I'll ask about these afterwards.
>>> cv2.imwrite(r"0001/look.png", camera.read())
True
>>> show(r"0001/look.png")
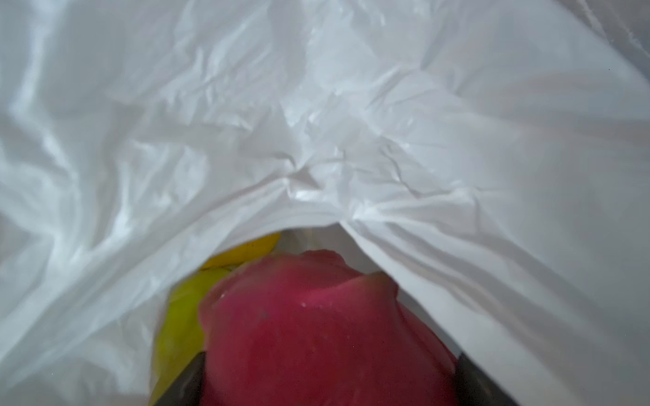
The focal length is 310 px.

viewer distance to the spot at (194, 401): 3.2 inches
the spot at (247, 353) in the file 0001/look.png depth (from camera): 3.0 inches
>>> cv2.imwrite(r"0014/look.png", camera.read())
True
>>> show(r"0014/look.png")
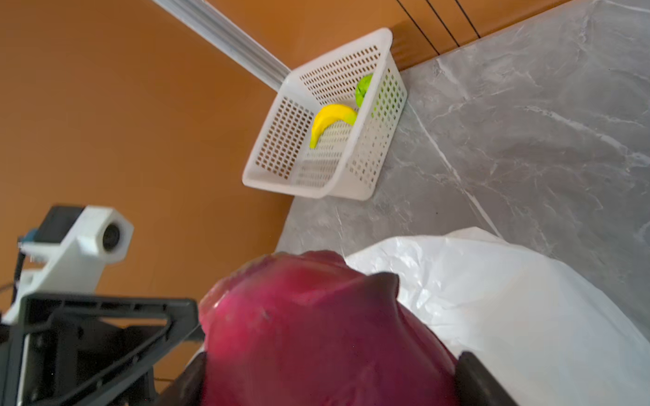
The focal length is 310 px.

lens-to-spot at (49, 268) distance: 7.9 inches
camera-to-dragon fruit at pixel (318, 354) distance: 3.0 inches
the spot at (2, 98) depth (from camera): 18.7 inches
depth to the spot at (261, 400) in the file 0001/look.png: 2.8 inches
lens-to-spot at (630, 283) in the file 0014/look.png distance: 9.3 inches
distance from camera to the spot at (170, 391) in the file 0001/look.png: 3.2 inches
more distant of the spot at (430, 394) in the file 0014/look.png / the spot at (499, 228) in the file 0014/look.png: The spot at (499, 228) in the file 0014/look.png
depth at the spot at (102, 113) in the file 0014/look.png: 21.5 inches
